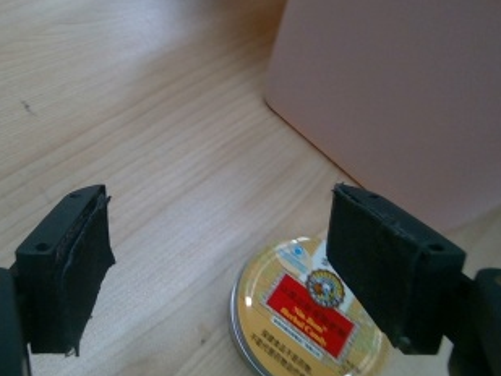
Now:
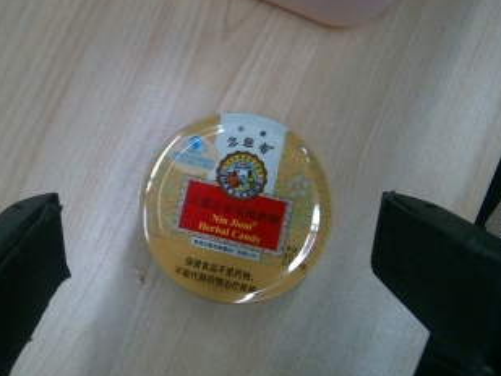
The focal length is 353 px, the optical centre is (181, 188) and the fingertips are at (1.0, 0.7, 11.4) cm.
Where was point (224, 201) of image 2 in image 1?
[306, 300]
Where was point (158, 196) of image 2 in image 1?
[257, 274]
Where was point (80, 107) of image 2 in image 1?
[210, 194]
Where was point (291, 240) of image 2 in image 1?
[350, 356]
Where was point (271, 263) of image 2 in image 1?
[330, 367]
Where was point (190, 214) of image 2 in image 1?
[278, 298]
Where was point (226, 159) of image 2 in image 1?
[317, 271]
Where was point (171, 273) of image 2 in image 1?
[247, 336]
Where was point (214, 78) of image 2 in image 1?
[315, 219]
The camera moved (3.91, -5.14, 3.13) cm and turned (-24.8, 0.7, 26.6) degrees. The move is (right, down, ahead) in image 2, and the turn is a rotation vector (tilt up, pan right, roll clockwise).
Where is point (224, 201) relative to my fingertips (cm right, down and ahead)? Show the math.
In image 1: (306, 300)
Lens distortion: small
Corrected for the turn = (306, 300) rotated by (24.8, -0.7, -26.6) degrees = (302, 83)
Parallax in y = 83 - 201 = -118 px
Pixels from centre = 83 - 188 = -105 px
Depth = (focal length * move down - pixels from centre * move ahead) / parallax = (353 * (-5.14) - (-105) * 3.13) / (-118) = (-1814.42 - (-328.65)) / (-118) = -1485.77 / (-118) = 12.6 cm
Right of the camera = (x - centre x) * depth / focal length = (224 - 181) * 12.6 / 353 = 1.5 cm
Down from the camera = (y - centre y) * depth / focal length = (201 - 188) * 12.6 / 353 = 0.5 cm
From the fingertips = (right, down, depth) - fingertips = (1.5, 0.5, 12.6) - (1.0, 0.7, 11.4) = (0.5, -0.2, 1.2) cm
Between the fingers? maybe
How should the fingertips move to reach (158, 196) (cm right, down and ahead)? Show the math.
In image 1: (257, 274)
Lens distortion: small
Corrected for the turn = (257, 274) rotated by (24.8, -0.7, -26.6) degrees = (249, 81)
Parallax in y = 81 - 196 = -115 px
Pixels from centre = 81 - 188 = -107 px
Depth = (focal length * move down - pixels from centre * move ahead) / parallax = (353 * (-5.14) - (-107) * 3.13) / (-115) = (-1814.42 - (-334.91)) / (-115) = -1479.51 / (-115) = 12.9 cm
Right of the camera = (x - centre x) * depth / focal length = (158 - 181) * 12.9 / 353 = -0.8 cm
Down from the camera = (y - centre y) * depth / focal length = (196 - 188) * 12.9 / 353 = 0.3 cm
From the fingertips = (right, down, depth) - fingertips = (-0.8, 0.3, 12.9) - (1.0, 0.7, 11.4) = (-1.8, -0.4, 1.5) cm
Between the fingers? no
